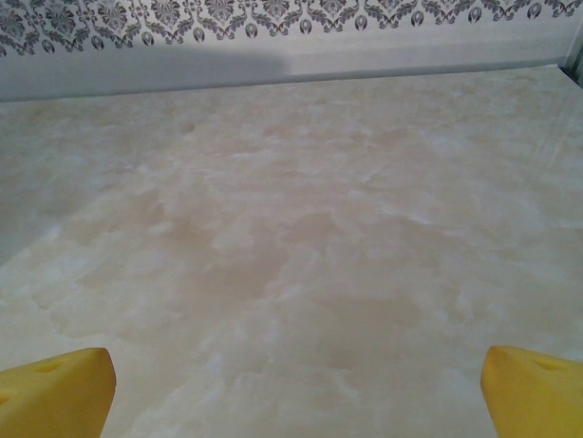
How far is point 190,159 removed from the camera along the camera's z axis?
12.51 inches

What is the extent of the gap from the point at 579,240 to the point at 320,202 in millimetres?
161

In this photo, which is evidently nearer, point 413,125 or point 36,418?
point 36,418

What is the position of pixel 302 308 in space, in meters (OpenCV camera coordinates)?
(0.006, 0.049, 0.204)

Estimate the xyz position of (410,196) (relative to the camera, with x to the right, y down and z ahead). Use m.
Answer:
(0.084, -0.016, 0.261)

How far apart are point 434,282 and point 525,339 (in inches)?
2.00

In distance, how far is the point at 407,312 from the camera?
0.644 ft

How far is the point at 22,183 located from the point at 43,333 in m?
0.17

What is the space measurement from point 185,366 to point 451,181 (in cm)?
21.3

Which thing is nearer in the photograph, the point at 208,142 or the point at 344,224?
the point at 344,224

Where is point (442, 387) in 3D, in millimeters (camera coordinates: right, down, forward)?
(69, 77, 167)

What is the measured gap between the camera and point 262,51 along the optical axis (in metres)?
0.43

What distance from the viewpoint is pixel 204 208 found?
10.66 inches

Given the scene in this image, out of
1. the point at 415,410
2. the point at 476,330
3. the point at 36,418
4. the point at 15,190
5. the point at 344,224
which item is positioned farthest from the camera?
the point at 15,190

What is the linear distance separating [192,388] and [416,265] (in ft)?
0.45

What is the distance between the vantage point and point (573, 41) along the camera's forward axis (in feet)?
1.32

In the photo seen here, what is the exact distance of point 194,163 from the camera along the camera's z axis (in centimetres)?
31.3

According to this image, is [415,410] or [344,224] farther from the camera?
[344,224]

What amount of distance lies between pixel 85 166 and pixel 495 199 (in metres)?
0.33

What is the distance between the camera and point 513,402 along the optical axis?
81mm

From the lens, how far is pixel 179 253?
0.24 meters

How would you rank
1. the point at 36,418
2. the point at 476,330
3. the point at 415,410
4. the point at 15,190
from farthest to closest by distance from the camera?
1. the point at 15,190
2. the point at 476,330
3. the point at 415,410
4. the point at 36,418

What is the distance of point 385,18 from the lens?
0.40 meters
